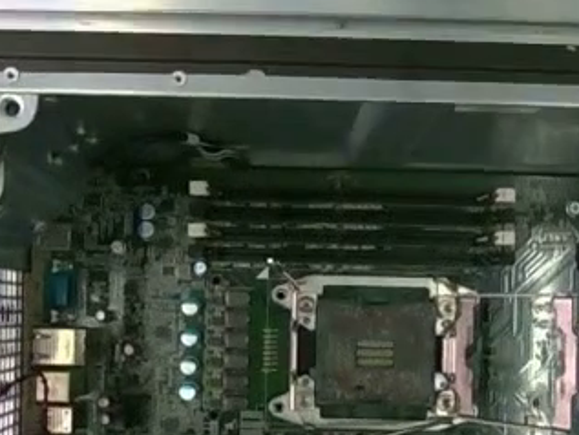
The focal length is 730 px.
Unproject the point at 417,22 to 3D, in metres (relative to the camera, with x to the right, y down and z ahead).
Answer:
(0.069, -0.104, 0.404)

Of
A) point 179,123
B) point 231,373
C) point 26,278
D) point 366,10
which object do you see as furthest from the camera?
point 366,10

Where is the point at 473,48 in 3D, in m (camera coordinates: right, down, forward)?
(0.055, -0.050, 0.222)

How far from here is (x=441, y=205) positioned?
36.7 cm

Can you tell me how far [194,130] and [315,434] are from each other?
0.159 metres

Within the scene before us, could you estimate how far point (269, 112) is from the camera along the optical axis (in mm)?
280

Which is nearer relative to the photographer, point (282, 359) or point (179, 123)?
point (179, 123)

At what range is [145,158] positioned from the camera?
13.84 inches

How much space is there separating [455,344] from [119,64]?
218 millimetres

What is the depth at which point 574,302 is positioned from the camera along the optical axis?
0.364m

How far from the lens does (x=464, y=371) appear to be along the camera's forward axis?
352 millimetres

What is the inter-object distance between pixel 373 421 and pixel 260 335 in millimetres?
71

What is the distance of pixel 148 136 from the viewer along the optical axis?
0.311 m

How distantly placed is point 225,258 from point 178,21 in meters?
0.133

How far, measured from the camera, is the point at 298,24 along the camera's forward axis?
1.317 ft

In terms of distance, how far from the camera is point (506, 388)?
0.359 metres

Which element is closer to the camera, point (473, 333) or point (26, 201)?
point (26, 201)

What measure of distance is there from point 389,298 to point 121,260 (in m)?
0.136

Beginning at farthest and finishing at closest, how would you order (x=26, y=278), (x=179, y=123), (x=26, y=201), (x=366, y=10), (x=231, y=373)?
(x=366, y=10)
(x=231, y=373)
(x=26, y=278)
(x=179, y=123)
(x=26, y=201)

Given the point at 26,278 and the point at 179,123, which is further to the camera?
the point at 26,278

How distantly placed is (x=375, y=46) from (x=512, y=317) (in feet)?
0.637

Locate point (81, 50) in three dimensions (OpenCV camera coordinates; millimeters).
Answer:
(-62, -49, 219)

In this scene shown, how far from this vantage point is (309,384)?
0.355 meters
